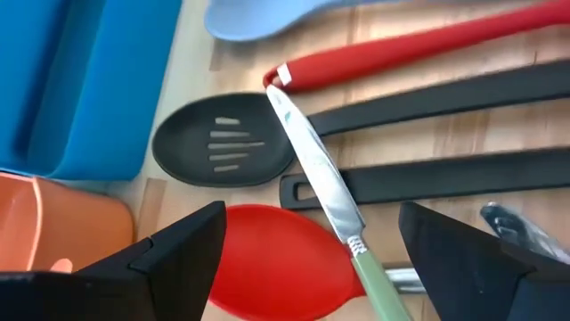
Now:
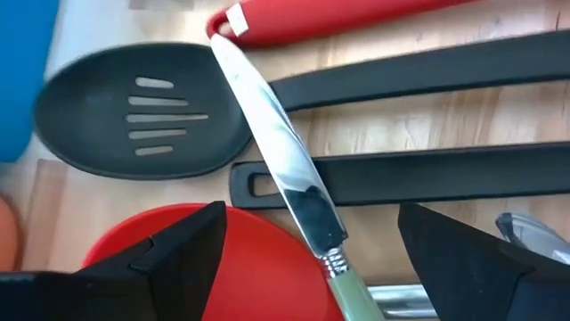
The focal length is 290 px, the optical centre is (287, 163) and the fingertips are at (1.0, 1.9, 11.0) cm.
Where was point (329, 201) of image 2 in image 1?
[352, 202]
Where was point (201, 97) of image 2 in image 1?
[260, 129]
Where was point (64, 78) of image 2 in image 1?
[170, 121]
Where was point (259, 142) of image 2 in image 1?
[300, 160]
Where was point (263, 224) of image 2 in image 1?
[303, 221]
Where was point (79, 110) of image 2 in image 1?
[179, 141]
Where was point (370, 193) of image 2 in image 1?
[384, 191]
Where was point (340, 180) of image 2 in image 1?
[362, 185]
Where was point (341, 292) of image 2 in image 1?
[361, 268]
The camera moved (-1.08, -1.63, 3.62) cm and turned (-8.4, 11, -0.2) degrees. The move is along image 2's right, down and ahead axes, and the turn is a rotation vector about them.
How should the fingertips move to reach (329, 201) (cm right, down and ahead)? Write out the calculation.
Match in image 1: (352, 202)
Lens distortion: small
With the camera's turn undone = (352, 202) rotated by (8.4, -11, 0.2) degrees = (295, 159)
Shift in y = 159 − 201 = -42 px
Pixels from centre = 159 − 163 = -4 px
Depth = (focal length × move down − pixels from centre × move ahead) / shift = (290 × (-1.63) − (-4) × 3.62) / (-42) = (-472.7 − (-14.48)) / (-42) = -458.22 / (-42) = 10.9 cm
Right of the camera = (x − centre x) × depth / focal length = (329 − 287) × 10.9 / 290 = 1.6 cm
Down from the camera = (y − centre y) × depth / focal length = (201 − 163) × 10.9 / 290 = 1.4 cm
From the fingertips = (right, down, depth) − fingertips = (1.6, 1.4, 10.9) − (1.0, 1.9, 11.0) = (0.6, -0.5, -0.1) cm
Between the fingers? yes
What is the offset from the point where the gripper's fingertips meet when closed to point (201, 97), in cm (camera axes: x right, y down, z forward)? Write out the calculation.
Match in image 1: (260, 129)
Lens distortion: small
With the camera's turn undone = (260, 129) rotated by (8.4, -11, 0.2) degrees = (201, 82)
Shift in y = 82 − 97 = -15 px
Pixels from centre = 82 − 163 = -81 px
Depth = (focal length × move down − pixels from centre × move ahead) / shift = (290 × (-1.63) − (-81) × 3.62) / (-15) = (-472.7 − (-293.22)) / (-15) = -179.48 / (-15) = 12.0 cm
Right of the camera = (x − centre x) × depth / focal length = (201 − 287) × 12.0 / 290 = -3.6 cm
Down from the camera = (y − centre y) × depth / focal length = (97 − 163) × 12.0 / 290 = -2.7 cm
From the fingertips = (right, down, depth) − fingertips = (-3.6, -2.7, 12.0) − (1.0, 1.9, 11.0) = (-4.6, -4.6, 1.0) cm
Between the fingers? no
